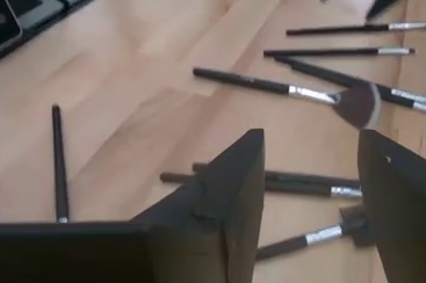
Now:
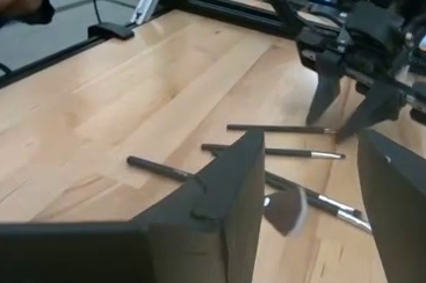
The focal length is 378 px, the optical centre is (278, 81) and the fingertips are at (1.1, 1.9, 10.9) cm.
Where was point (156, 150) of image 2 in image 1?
[220, 60]
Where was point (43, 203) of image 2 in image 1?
[123, 117]
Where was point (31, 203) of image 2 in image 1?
[112, 118]
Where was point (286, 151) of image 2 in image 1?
[351, 49]
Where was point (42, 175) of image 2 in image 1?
[117, 92]
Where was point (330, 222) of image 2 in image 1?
[406, 114]
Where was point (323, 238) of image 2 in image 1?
[400, 129]
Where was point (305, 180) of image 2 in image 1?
[375, 76]
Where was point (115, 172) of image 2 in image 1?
[184, 84]
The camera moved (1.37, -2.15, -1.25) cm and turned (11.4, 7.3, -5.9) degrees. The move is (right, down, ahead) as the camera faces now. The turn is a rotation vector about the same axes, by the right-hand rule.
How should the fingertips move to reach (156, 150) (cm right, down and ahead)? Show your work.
Match in image 1: (220, 60)
Lens distortion: small
Corrected for the turn = (220, 60) rotated by (-11.4, -7.3, 5.9) degrees = (167, 127)
Shift in y = 127 - 150 = -23 px
Pixels from centre = 127 - 81 = 46 px
Depth = (focal length * move down - pixels from centre * move ahead) / shift = (378 * (-2.15) - 46 * (-1.25)) / (-23) = (-812.7 - (-57.5)) / (-23) = -755.2 / (-23) = 32.8 cm
Right of the camera = (x - centre x) * depth / focal length = (156 - 278) * 32.8 / 378 = -10.6 cm
Down from the camera = (y - centre y) * depth / focal length = (150 - 81) * 32.8 / 378 = 6.0 cm
Offset = (right, down, depth) - fingertips = (-10.6, 6.0, 32.8) - (1.1, 1.9, 10.9) = (-11.7, 4.1, 21.9) cm
Is that point where the fingertips would close? no
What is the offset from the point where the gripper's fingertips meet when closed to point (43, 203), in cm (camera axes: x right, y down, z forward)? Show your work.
Match in image 1: (123, 117)
Lens distortion: small, but the shift is too small to rely on once the turn is undone
Depth ≈ 26.2 cm
Right of the camera ≈ -16.5 cm
Down from the camera ≈ 8.6 cm
Offset = (right, down, depth) - fingertips = (-16.5, 8.6, 26.2) - (1.1, 1.9, 10.9) = (-17.6, 6.7, 15.3) cm
Is that point where the fingertips would close? no
